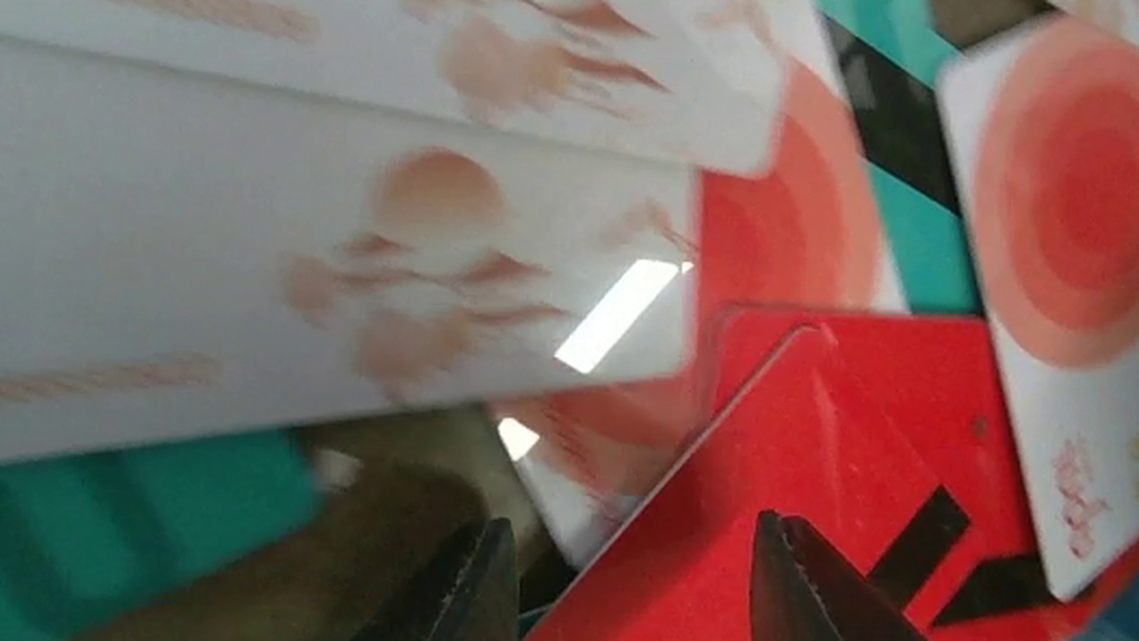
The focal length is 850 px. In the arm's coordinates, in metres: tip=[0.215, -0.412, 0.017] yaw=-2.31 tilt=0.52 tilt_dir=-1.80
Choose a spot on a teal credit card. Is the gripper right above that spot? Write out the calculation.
Teal credit card: at (50, 546)
Where the gripper would land: (616, 549)
Gap right in the picture ≈ -0.055 m
Gap up in the picture ≈ 0.013 m
Picture right, in the arm's axes = (cos(yaw), sin(yaw)) = (cos(-2.31), sin(-2.31)) = (-0.674, -0.739)
Picture up, in the arm's axes = (-sin(yaw), cos(yaw)) = (0.739, -0.674)
Move = gap right * picture right + gap up * picture up = -0.055 * (-0.674, -0.739) + 0.013 * (0.739, -0.674) = (0.047, 0.032) m
Goal = tip + move = (0.215, -0.412) + (0.047, 0.032) = (0.262, -0.380) m
Length of the move = sqrt(0.047^2 + 0.032^2) = 0.057 m
Lined up (within 0.02 m)? 0.057 >= 0.02, so no
